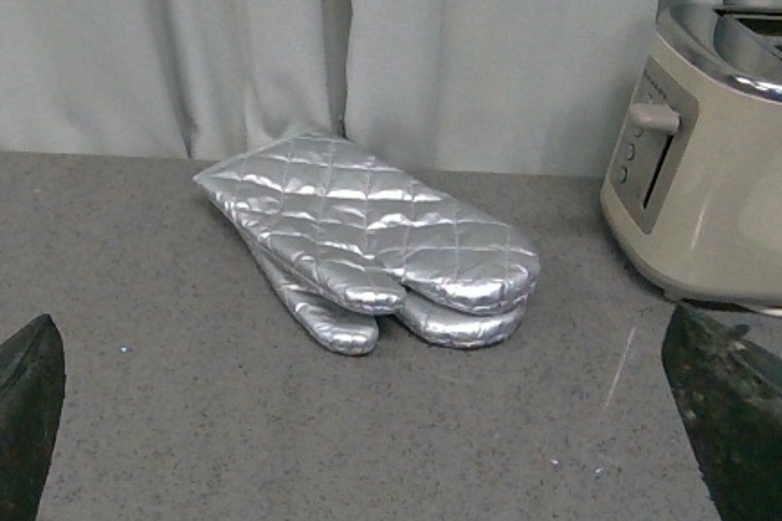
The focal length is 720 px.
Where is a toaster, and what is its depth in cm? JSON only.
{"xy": [734, 179], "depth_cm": 47.5}
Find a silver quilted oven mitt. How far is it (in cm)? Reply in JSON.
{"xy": [343, 229], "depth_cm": 56.0}
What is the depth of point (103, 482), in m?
0.401
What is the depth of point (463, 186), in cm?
69.1
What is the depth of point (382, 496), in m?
0.398
